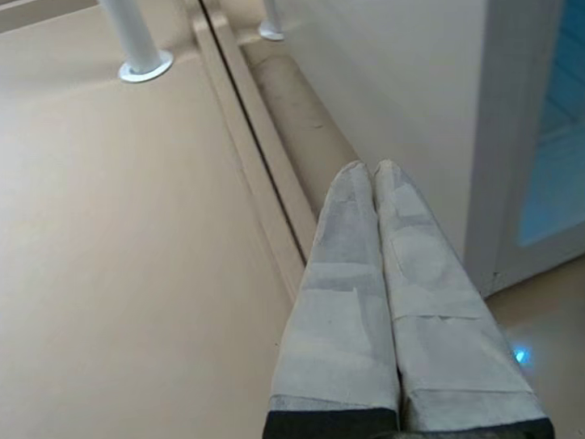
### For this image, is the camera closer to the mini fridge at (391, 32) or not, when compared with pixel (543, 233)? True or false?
True.

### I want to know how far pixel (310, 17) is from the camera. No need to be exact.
38 cm.

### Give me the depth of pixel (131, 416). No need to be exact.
32 cm.

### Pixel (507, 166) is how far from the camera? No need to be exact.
22 cm.

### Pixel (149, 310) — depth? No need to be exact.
38 cm.

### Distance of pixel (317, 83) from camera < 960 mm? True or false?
True.

